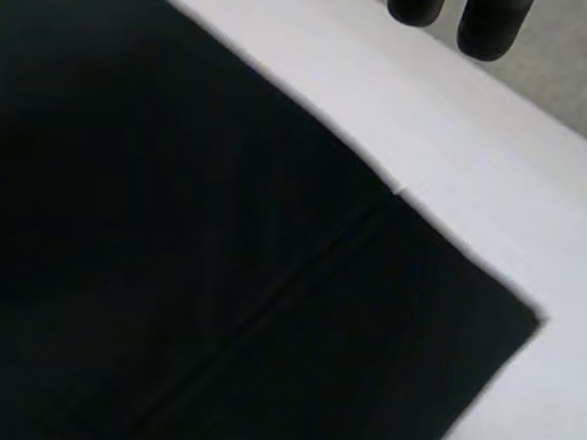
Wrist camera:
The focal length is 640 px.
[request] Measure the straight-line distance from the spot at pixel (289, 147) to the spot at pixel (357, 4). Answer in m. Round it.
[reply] 0.45
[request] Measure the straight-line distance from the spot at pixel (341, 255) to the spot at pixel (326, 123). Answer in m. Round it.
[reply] 0.14
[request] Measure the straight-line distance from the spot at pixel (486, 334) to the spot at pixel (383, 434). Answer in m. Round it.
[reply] 0.10
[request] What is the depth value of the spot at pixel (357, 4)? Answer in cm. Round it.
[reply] 67
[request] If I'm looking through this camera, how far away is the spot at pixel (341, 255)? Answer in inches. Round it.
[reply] 9
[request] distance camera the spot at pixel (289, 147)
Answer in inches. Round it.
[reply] 11
